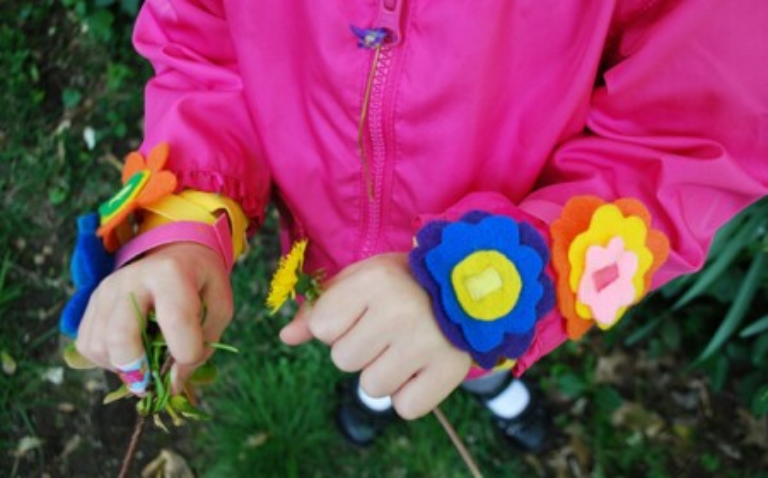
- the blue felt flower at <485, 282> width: 6 centimeters
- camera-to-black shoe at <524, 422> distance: 98 centimeters
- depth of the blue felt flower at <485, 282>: 54 centimeters
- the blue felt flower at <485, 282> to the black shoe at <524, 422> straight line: 46 centimeters
